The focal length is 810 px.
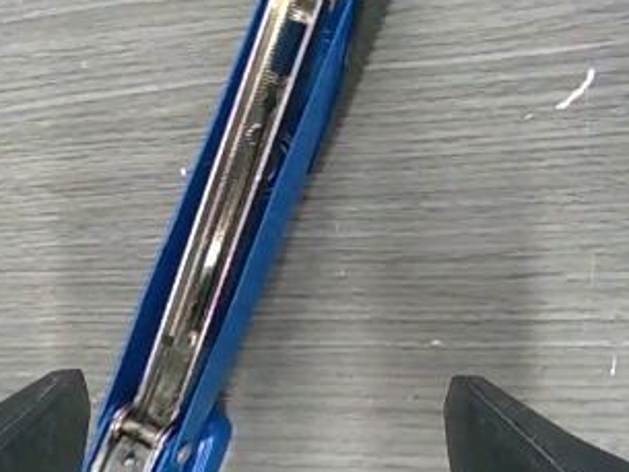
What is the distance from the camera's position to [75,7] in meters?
0.244

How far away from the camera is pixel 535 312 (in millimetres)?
206

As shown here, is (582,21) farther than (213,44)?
No

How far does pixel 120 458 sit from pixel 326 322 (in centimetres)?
6.5

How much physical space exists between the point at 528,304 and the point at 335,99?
7.1 centimetres

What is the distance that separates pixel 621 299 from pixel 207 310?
102 millimetres

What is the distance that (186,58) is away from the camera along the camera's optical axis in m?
0.234

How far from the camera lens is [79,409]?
146 millimetres

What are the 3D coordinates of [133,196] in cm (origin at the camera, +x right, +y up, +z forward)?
(-5.3, 1.1, 23.6)

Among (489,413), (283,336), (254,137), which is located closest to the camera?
(489,413)

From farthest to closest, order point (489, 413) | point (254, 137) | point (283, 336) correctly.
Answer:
point (283, 336) > point (254, 137) > point (489, 413)

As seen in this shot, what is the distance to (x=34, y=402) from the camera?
122mm

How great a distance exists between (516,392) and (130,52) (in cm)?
14.4

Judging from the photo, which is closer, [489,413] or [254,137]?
[489,413]

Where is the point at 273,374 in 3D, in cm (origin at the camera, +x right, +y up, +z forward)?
(-1.2, -3.8, 22.3)

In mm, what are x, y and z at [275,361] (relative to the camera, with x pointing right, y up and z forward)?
(-11, -35, 223)

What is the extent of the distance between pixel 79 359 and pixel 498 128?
0.137m

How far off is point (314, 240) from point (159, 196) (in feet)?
0.158

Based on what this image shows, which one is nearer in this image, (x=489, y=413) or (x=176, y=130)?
(x=489, y=413)

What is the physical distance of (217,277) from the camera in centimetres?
20.3

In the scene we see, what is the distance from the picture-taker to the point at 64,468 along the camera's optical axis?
0.436 feet

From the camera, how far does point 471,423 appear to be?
0.132m

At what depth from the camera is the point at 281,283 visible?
0.224 meters
